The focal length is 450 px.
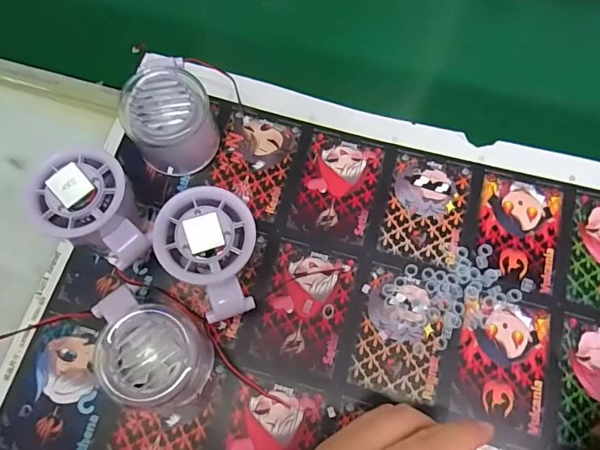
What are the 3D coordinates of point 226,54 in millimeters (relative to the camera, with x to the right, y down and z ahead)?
(-112, -259, 681)

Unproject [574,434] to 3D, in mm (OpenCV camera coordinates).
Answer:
(171, 130, 279)

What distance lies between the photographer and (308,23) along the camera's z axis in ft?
2.420

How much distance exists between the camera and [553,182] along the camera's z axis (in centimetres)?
33.5

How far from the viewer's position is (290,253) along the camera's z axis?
1.051 feet

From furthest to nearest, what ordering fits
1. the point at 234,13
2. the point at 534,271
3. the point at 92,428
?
1. the point at 234,13
2. the point at 534,271
3. the point at 92,428

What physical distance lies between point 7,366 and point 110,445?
8.3cm

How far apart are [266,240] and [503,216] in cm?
17.5

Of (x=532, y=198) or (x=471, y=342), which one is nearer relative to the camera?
(x=471, y=342)

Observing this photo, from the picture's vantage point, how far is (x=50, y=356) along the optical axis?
290 millimetres

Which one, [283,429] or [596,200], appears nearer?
[283,429]

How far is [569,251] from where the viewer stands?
0.320 meters

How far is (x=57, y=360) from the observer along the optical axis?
290 mm

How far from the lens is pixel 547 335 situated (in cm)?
30.1

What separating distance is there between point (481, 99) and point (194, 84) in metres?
0.585

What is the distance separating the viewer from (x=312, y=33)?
0.748 meters

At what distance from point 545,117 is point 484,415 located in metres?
0.542

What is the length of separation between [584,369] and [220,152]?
0.958 ft

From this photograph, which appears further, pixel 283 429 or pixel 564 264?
pixel 564 264

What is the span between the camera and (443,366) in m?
0.294

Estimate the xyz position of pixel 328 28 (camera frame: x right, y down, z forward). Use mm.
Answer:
(48, -332, 757)

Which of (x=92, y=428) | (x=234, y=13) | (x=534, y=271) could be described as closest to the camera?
(x=92, y=428)

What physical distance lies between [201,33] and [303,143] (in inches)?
15.33
